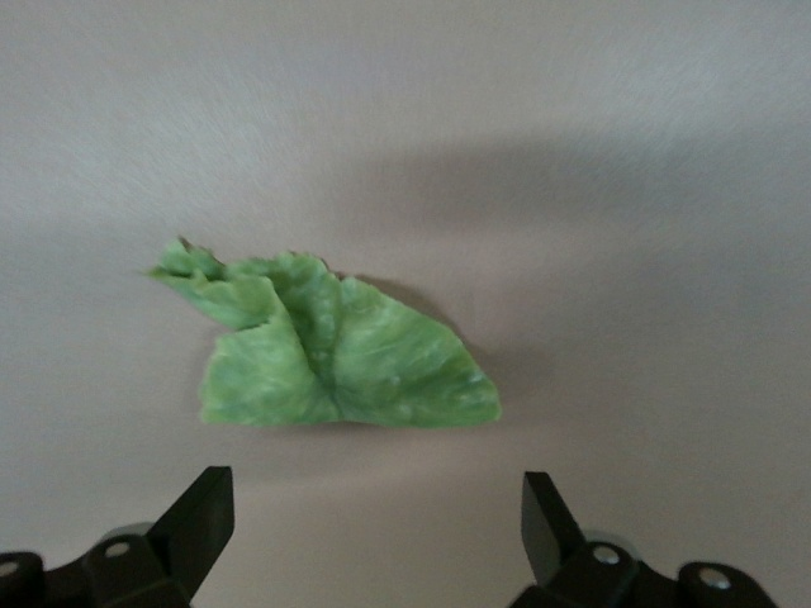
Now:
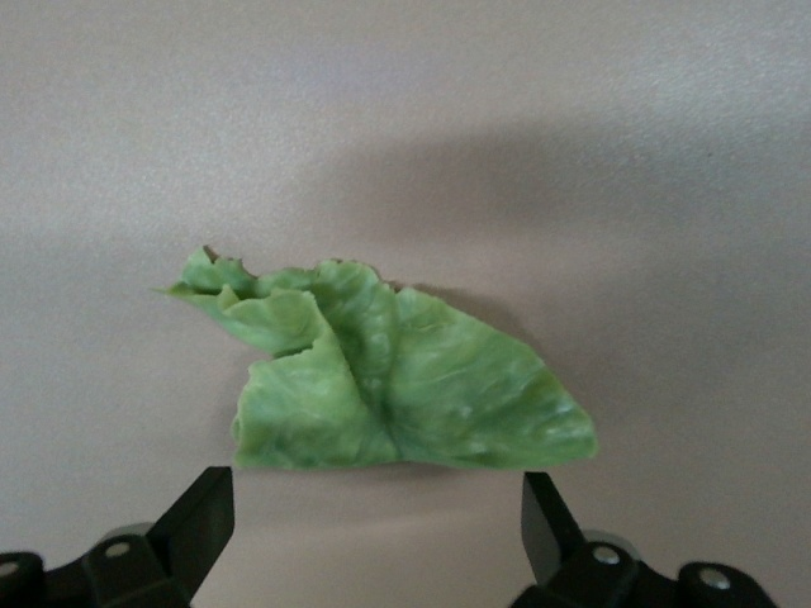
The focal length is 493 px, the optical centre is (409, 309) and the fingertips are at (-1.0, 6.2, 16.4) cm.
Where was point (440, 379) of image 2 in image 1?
[373, 352]
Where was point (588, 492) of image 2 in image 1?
[496, 449]
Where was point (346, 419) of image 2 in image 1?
[296, 383]
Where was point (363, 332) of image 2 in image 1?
[312, 313]
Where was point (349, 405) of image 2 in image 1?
[298, 371]
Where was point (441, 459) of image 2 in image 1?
[375, 419]
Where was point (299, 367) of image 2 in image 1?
[258, 339]
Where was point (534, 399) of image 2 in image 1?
[451, 371]
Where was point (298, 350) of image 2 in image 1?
[257, 324]
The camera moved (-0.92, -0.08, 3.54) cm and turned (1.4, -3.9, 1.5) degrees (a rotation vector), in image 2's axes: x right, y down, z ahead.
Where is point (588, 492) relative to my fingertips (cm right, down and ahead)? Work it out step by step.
Same point in image 1: (496, 449)
Lens distortion: small
Corrected for the turn = (496, 449) rotated by (-1.4, 3.9, -1.5) degrees = (536, 461)
Shift in x = 536 − 588 = -52 px
Pixels from centre = 536 − 409 = 127 px
Depth = (focal length × move right − pixels from centre × move ahead) ÷ shift = (493 × (-0.92) − 127 × 3.54) ÷ (-52) = (-453.56 − 449.58) ÷ (-52) = -903.14 ÷ (-52) = 17.4 cm
Right of the camera = (x − centre x) × depth ÷ focal length = (588 − 409) × 17.4 ÷ 493 = 6.3 cm
Down from the camera = (y − centre y) × depth ÷ focal length = (492 − 309) × 17.4 ÷ 493 = 6.5 cm
From the fingertips = (right, down, depth) − fingertips = (6.3, 6.5, 17.4) − (-1.0, 6.2, 16.4) = (7.3, 0.3, 1.0) cm
Would closing now pinch that exact spot? no
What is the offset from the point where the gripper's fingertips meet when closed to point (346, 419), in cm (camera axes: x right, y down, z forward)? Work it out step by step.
Same point in image 1: (296, 383)
Lens distortion: small
Corrected for the turn = (296, 383) rotated by (-1.4, 3.9, -1.5) degrees = (333, 397)
Shift in y = 397 − 419 = -22 px
Pixels from centre = 397 − 309 = 88 px
Depth = (focal length × move down − pixels from centre × move ahead) ÷ shift = (493 × (-0.08) − 88 × 3.54) ÷ (-22) = (-39.44 − 311.52) ÷ (-22) = -350.96 ÷ (-22) = 16.0 cm
Right of the camera = (x − centre x) × depth ÷ focal length = (346 − 409) × 16.0 ÷ 493 = -2.0 cm
Down from the camera = (y − centre y) × depth ÷ focal length = (419 − 309) × 16.0 ÷ 493 = 3.6 cm
From the fingertips = (right, down, depth) − fingertips = (-2.0, 3.6, 16.0) − (-1.0, 6.2, 16.4) = (-1.0, -2.6, -0.4) cm
Would closing now pinch that exact spot? no
